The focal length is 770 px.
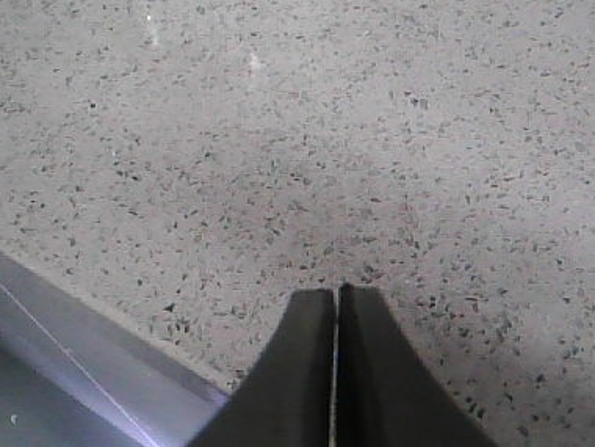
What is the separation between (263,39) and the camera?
293mm

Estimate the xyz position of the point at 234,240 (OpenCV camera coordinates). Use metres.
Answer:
(-0.020, 0.005, 0.248)

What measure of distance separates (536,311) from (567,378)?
21mm

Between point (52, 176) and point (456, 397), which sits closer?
point (456, 397)

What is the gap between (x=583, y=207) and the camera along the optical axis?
9.47 inches

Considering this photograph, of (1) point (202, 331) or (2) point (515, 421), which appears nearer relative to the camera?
(2) point (515, 421)

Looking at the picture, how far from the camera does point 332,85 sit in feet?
0.91

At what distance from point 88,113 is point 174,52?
40mm

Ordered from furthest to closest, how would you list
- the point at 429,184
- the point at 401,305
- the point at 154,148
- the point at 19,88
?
the point at 19,88
the point at 154,148
the point at 429,184
the point at 401,305

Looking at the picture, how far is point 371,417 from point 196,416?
0.634ft

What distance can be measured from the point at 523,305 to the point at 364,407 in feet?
0.51

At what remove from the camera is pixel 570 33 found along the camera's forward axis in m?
0.28

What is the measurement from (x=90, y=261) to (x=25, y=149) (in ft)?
0.18

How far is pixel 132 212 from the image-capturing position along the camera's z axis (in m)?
0.26

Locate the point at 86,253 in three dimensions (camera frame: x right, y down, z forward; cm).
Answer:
(-6.7, 0.9, 25.2)

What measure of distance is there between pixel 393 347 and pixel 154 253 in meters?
0.17

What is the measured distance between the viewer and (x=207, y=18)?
0.30m

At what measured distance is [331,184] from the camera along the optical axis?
0.838 feet

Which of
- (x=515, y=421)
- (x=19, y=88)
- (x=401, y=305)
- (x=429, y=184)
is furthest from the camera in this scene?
(x=19, y=88)

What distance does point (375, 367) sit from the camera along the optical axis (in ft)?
0.29

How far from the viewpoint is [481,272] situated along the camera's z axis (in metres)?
0.23

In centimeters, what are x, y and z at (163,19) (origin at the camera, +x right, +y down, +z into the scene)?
(-5.3, -8.1, 30.4)
